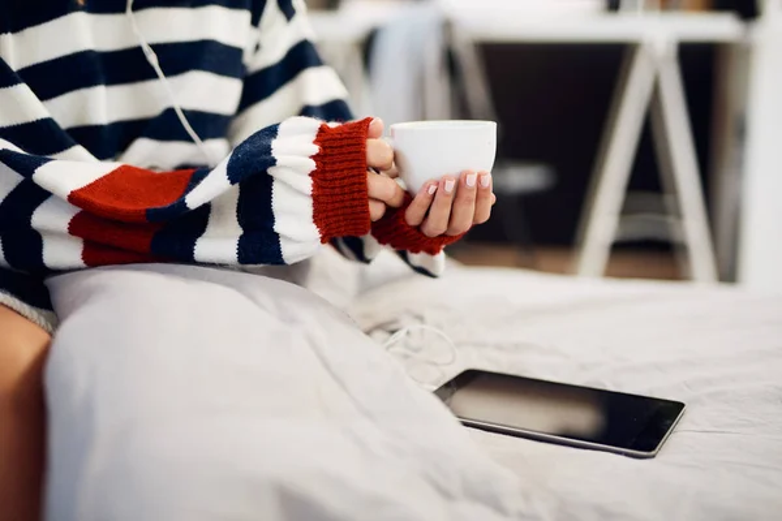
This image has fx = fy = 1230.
ok so the white sawhorse leg seen at (623, 155) and the red knit cuff seen at (342, 181), which one is further away from the camera in this shot
Answer in a sentence.
Answer: It would be the white sawhorse leg.
I want to know how far pixel (671, 324) is from the camera. (Unit: m) Tell me briefly.
Answer: Depth: 1.24 meters.
Tell me how much more distant pixel (660, 68) is than pixel (308, 130). (Unit: m) Tell me briefly.
Answer: 1.47 meters more distance.
Which sits further from the lens, the white table leg seen at (683, 167) or the white ceramic mug seen at (442, 149)? Answer in a sentence.
Answer: The white table leg, it's more distant.
Are the camera and pixel (128, 54) less than 2 meters apart?
Answer: yes
how far apart the red knit cuff seen at (342, 181) and the white sawhorse leg seen at (623, 155)
(Unit: m) Tell me briefly.
Answer: Close to 1.68 meters.
Find the real distance, not the image one, between the white ceramic mug seen at (442, 149) and the white table leg seen at (683, 167). (Unit: m) Answer in a sentence.
Answer: It's about 1.63 meters.
